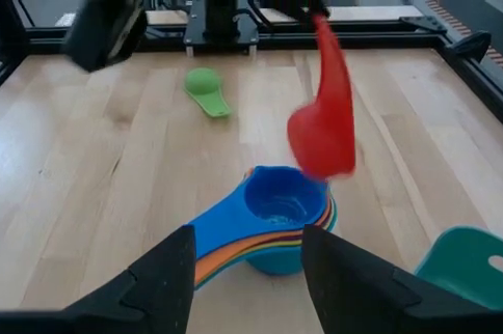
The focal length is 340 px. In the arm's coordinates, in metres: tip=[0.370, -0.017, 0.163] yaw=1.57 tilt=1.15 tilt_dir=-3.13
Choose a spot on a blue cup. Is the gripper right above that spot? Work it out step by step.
Blue cup: pixel (279, 202)
Going straight down, the gripper lands: below the image
Error right in the image ≈ 0.037 m
Error up in the image ≈ 0.134 m
Image right, in the arm's axes = (cos(yaw), sin(yaw)) = (cos(1.57), sin(1.57)) = (0.001, 1.000)
Image up, in the arm's axes = (-sin(yaw), cos(yaw)) = (-1.000, 0.001)
Move = error right × image right + error up × image up = 0.037 × (0.001, 1.000) + 0.134 × (-1.000, 0.001) = (-0.134, 0.037) m
Target = tip + move = (0.370, -0.017) + (-0.134, 0.037) = (0.236, 0.020) m
Distance to move = √((-0.134)² + 0.037²) = 0.139 m
Lined up (within 0.02 m)? 0.139 ≥ 0.02, so no
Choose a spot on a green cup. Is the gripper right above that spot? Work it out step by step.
Green cup: pixel (205, 88)
Going straight down, the gripper lands: below the image
Error right in the image ≈ -0.036 m
Error up in the image ≈ 0.374 m
Image right, in the arm's axes = (cos(yaw), sin(yaw)) = (cos(1.57), sin(1.57)) = (0.001, 1.000)
Image up, in the arm's axes = (-sin(yaw), cos(yaw)) = (-1.000, 0.001)
Move = error right × image right + error up × image up = -0.036 × (0.001, 1.000) + 0.374 × (-1.000, 0.001) = (-0.374, -0.036) m
Target = tip + move = (0.370, -0.017) + (-0.374, -0.036) = (-0.004, -0.053) m
Distance to move = √((-0.374)² + (-0.036)²) = 0.376 m
Lined up (within 0.02 m)? 0.376 ≥ 0.02, so no
